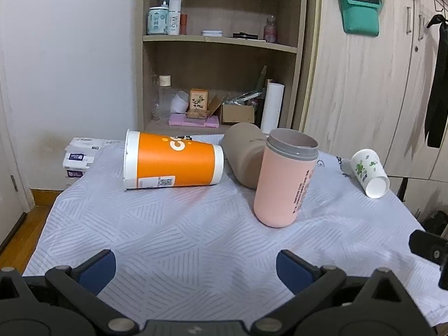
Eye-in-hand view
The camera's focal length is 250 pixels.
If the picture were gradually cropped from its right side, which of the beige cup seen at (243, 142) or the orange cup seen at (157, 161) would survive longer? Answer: the orange cup
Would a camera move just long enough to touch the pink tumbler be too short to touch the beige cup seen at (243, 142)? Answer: yes
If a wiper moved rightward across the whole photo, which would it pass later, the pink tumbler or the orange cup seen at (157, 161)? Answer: the pink tumbler
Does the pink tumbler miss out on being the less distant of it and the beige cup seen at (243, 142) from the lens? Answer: no
